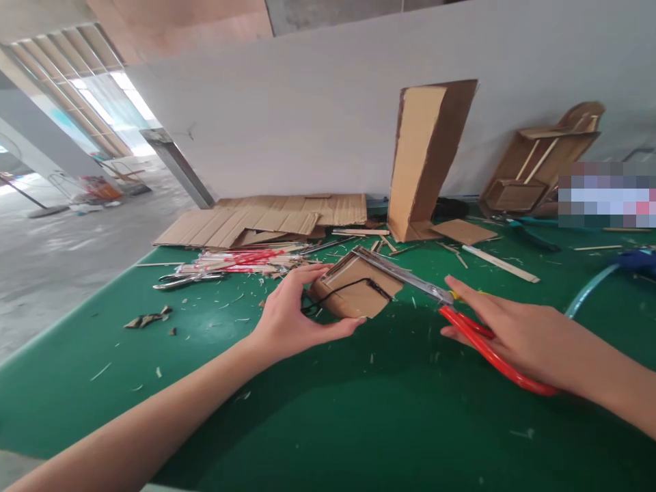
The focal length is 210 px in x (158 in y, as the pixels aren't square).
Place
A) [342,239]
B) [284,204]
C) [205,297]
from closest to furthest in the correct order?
[205,297] → [342,239] → [284,204]

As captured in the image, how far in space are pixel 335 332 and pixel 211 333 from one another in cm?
20.0

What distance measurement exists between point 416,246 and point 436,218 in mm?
139

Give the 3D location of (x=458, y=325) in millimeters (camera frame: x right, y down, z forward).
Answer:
(127, 102, 205)

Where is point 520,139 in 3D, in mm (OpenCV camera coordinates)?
(351, -258, 385)

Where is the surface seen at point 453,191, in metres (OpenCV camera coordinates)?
(0.328, -0.187, 0.553)

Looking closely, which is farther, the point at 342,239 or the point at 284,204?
the point at 284,204

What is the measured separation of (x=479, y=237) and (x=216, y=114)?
827 mm

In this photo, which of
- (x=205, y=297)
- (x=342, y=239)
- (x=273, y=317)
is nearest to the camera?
(x=273, y=317)

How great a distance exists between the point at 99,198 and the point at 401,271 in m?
4.44

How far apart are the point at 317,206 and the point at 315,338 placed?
39.8 centimetres

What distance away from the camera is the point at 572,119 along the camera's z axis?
1.053 ft

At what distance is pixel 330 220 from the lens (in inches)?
18.19

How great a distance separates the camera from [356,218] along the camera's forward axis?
1.485ft

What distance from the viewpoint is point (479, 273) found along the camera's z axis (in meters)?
0.34

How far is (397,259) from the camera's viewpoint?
0.39 metres

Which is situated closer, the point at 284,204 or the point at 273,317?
the point at 273,317

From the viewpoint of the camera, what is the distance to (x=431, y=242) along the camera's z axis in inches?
16.47

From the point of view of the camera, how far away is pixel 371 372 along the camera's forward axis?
0.23m

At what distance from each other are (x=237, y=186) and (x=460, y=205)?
60.8cm

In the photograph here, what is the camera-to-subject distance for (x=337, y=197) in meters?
0.57

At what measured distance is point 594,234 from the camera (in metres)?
0.38
